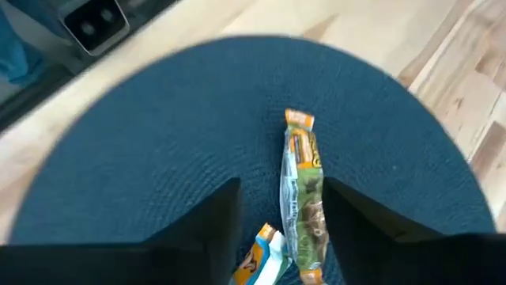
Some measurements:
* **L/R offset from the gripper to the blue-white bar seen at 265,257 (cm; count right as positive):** -0.4
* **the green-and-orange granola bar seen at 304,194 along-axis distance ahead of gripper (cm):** 7.0
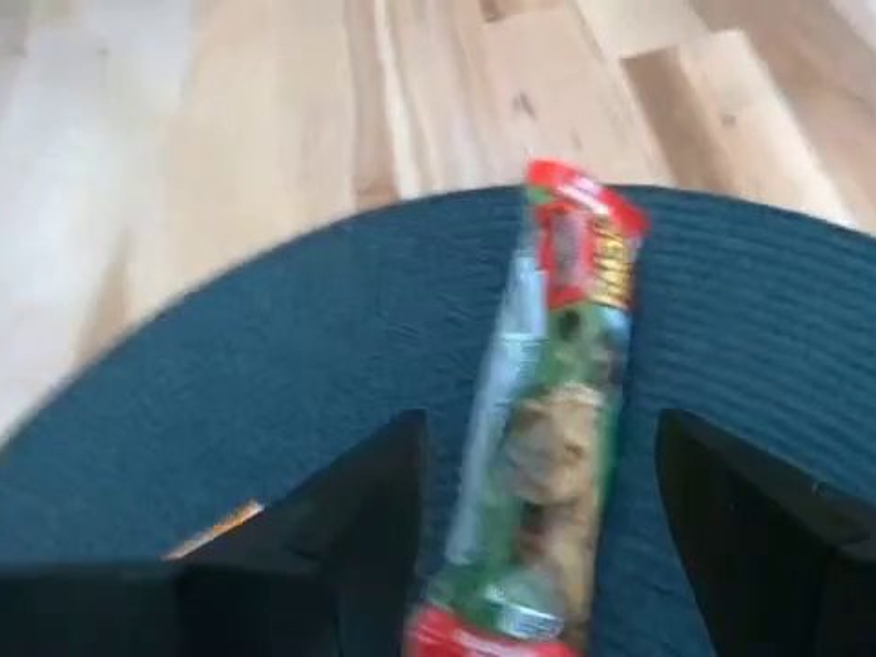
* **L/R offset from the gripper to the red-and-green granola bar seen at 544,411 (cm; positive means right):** 0.4
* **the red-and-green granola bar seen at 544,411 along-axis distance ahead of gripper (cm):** 2.3
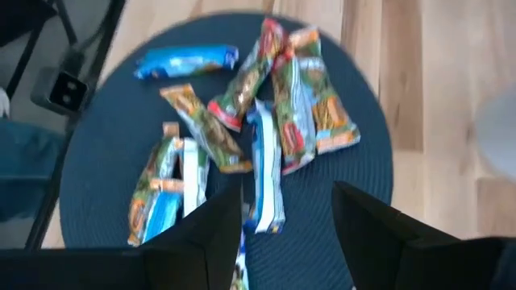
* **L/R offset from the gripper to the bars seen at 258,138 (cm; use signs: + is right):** -1.3
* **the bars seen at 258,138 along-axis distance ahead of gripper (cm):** 15.0
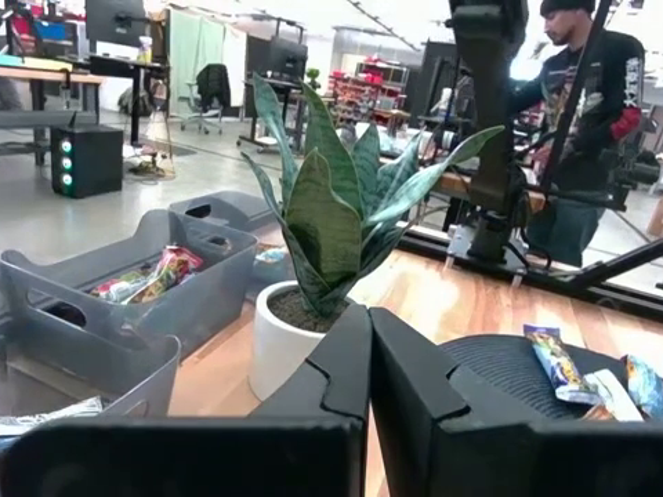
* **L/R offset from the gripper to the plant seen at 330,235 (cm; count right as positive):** -1.3
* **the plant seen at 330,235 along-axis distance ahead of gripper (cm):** 20.6
